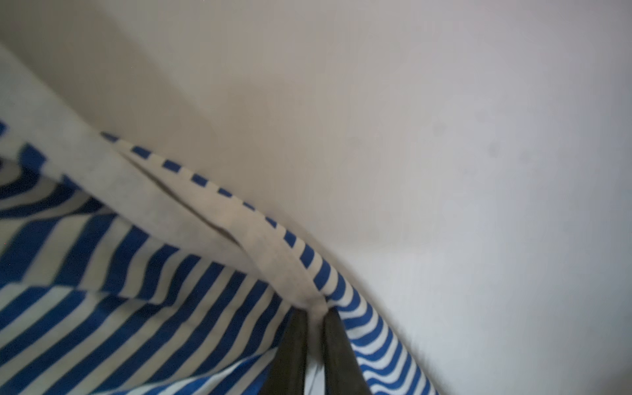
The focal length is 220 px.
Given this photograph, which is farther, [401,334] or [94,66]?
[401,334]

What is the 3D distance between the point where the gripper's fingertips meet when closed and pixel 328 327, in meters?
0.02

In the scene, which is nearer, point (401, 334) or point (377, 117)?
point (377, 117)

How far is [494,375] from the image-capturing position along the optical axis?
0.14 m

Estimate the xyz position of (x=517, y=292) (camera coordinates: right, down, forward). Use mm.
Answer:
(119, 53, 130)

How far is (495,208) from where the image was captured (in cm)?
11.6

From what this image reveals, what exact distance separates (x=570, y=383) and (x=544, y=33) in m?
0.22

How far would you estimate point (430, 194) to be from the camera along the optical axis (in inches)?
4.12

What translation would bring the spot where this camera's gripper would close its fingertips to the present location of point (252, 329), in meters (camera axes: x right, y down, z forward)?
(-0.024, -0.003, -0.009)

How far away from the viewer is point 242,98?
0.08 metres

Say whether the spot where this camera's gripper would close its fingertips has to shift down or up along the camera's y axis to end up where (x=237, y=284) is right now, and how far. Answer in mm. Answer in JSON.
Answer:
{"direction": "up", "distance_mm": 20}

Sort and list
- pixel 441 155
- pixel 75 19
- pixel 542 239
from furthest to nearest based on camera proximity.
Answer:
1. pixel 542 239
2. pixel 441 155
3. pixel 75 19

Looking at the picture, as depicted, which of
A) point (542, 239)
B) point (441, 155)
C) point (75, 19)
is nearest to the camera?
point (75, 19)

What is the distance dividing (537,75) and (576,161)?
56 millimetres

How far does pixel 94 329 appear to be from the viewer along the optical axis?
0.243 feet

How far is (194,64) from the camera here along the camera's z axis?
7.4cm

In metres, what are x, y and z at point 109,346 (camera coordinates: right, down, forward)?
(-0.071, 0.048, 0.076)

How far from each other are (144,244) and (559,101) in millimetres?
203

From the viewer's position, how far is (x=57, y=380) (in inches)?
2.88

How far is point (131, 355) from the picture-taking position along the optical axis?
7.7 centimetres

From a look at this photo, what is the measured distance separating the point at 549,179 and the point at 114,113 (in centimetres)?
20.3

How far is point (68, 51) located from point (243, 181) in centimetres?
6.1

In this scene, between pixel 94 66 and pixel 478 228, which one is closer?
pixel 94 66

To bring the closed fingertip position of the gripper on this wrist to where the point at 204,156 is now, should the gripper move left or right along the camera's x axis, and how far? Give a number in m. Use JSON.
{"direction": "left", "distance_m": 0.039}

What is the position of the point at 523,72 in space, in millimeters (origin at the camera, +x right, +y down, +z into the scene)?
(103, -58, 109)

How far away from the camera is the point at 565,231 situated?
5.23 inches

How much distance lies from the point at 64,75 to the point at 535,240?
0.22 meters
